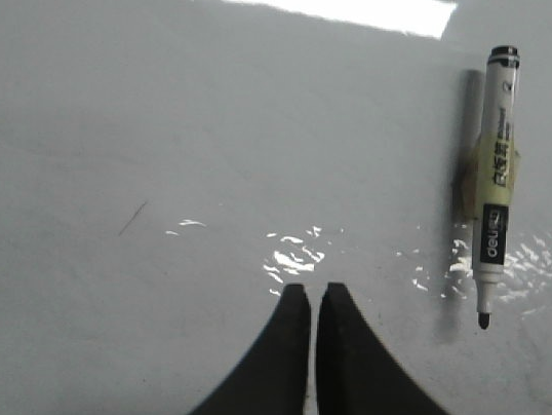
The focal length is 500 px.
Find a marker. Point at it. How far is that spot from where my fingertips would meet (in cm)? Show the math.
Where the fingertips would meet: at (316, 320), depth ≈ 11.6 cm
Marker: at (496, 172), depth ≈ 23.9 cm
Forward = object depth − fingertip depth = 23.9 − 11.6 = 12.3 cm
Right of the fingertips ≈ 8.4 cm
Down from the fingertips ≈ -3.5 cm
Straight-line distance = √(forward² + right² + down²) = √(12.3² + 8.4² + (-3.5)²) = 15.3 cm
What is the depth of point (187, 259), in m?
0.216
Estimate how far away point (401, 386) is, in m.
0.075
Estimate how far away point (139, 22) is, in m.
0.216
